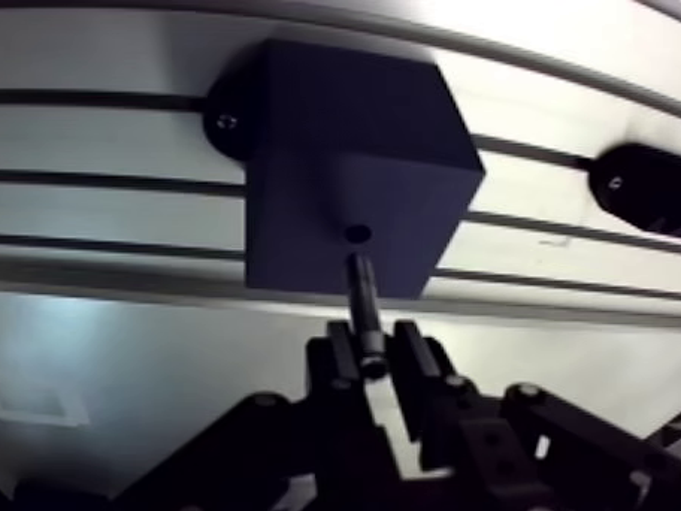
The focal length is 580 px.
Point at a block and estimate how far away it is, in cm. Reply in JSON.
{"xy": [344, 133], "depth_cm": 18.3}
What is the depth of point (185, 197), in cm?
28.5
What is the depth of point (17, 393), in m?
0.433
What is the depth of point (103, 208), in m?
0.288
